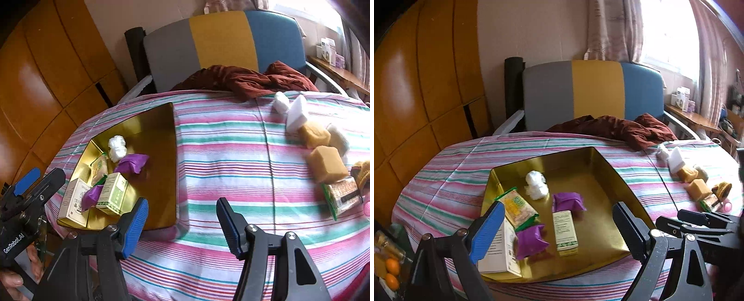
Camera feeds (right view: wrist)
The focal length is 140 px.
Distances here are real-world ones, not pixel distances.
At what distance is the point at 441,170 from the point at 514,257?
1.662 feet

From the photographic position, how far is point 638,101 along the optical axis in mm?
918

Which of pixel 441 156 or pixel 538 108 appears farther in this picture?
pixel 538 108

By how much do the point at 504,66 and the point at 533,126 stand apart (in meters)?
0.620

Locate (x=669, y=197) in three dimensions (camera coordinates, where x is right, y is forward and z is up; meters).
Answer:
(0.276, 0.273, -0.086)

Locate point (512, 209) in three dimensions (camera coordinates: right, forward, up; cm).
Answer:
(-9.4, 26.9, -9.5)

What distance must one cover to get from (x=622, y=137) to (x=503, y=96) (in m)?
1.147

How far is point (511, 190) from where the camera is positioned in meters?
0.313

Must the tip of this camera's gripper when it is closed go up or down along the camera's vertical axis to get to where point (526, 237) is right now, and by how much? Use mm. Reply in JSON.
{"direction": "down", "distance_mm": 84}

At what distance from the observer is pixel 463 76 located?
84.9 centimetres

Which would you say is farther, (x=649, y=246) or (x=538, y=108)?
(x=538, y=108)

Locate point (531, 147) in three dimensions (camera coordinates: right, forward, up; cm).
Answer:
(-10.1, 51.9, 5.7)

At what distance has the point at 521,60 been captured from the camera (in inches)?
37.48

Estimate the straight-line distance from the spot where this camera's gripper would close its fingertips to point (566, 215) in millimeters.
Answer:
117

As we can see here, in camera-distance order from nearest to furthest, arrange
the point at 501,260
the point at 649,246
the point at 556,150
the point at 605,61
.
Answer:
1. the point at 649,246
2. the point at 501,260
3. the point at 556,150
4. the point at 605,61

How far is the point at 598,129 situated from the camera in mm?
525

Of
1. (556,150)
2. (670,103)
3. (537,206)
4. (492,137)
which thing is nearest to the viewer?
(537,206)

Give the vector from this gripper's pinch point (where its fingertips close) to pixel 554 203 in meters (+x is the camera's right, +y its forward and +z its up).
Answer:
(-0.007, 0.141, -0.045)

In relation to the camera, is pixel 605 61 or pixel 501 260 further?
pixel 605 61

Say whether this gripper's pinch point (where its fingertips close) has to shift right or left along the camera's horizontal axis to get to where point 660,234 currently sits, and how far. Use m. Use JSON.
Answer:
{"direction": "right", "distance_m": 0.062}

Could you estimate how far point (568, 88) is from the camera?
911 mm

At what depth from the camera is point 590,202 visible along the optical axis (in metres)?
0.299

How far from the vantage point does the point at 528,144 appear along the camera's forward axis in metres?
0.537

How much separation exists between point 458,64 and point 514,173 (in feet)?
3.862

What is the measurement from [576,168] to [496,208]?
31.4 centimetres

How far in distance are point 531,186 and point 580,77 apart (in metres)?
0.893

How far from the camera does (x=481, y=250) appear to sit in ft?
0.221
